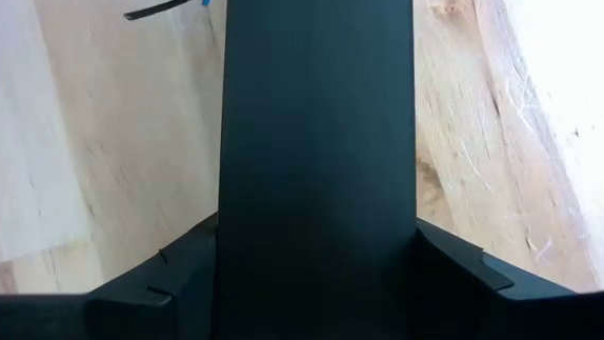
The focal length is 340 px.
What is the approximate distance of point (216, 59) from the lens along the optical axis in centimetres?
13.6

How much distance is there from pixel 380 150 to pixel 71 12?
13.7 cm

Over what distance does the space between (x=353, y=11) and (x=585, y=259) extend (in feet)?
0.437

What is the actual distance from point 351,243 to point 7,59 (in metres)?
0.151

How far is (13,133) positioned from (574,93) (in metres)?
0.225

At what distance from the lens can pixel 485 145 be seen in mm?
139

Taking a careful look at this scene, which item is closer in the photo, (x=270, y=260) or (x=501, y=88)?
(x=270, y=260)

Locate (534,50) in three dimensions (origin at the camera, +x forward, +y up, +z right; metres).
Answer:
(0.145, 0.050, 0.096)

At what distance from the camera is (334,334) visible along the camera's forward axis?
79 mm

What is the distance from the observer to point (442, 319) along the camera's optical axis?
75mm

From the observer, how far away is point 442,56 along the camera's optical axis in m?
0.142

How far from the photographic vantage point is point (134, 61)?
5.28 inches

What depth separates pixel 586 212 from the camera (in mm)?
139

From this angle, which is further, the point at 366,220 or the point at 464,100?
the point at 464,100

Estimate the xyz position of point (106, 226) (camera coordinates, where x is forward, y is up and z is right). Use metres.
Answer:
(0.127, -0.022, -0.074)

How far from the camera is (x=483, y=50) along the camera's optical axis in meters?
0.144

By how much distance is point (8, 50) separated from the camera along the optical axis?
131mm

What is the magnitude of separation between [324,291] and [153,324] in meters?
0.040

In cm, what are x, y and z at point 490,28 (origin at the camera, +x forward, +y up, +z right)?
(14.5, 5.9, 7.9)

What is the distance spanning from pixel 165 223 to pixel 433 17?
13.6 centimetres

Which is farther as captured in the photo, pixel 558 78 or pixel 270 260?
pixel 558 78
